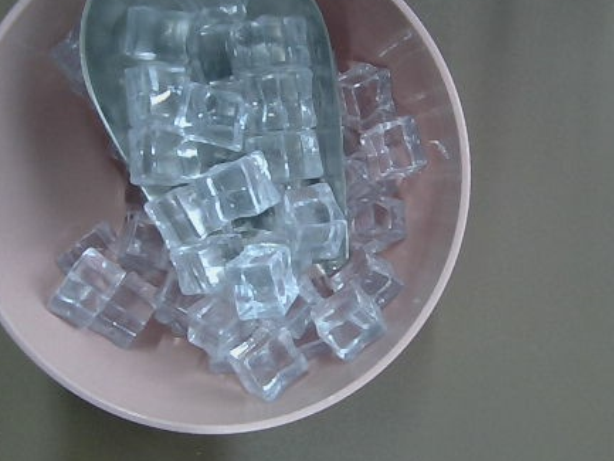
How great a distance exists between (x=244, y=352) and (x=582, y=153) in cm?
20.6

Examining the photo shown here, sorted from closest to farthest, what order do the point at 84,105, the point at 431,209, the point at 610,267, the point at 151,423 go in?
the point at 151,423 → the point at 431,209 → the point at 84,105 → the point at 610,267

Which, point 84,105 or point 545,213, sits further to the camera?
point 545,213

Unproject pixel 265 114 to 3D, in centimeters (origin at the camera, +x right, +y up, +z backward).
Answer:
(-1.6, 4.7, -26.4)

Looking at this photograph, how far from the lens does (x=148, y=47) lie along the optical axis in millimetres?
265

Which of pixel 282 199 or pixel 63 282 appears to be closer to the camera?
pixel 282 199

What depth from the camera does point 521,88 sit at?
34.4 cm

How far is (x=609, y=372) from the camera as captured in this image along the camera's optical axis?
0.346 m

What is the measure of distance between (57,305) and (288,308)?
0.101 metres

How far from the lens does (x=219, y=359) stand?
0.935ft

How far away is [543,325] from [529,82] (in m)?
0.130

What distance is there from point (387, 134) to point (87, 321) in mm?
157

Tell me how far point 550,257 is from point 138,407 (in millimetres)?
221

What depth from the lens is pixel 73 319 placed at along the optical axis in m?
0.289

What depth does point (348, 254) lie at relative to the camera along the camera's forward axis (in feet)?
0.875

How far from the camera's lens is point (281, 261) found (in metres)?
0.265

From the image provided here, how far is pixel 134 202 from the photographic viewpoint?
0.335 metres

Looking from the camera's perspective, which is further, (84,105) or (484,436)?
(484,436)

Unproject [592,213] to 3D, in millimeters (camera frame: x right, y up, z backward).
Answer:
(152, 9, -344)

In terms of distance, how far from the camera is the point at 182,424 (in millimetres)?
261

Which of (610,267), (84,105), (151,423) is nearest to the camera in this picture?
(151,423)

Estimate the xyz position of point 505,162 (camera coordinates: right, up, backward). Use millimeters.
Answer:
(106, 36, -345)
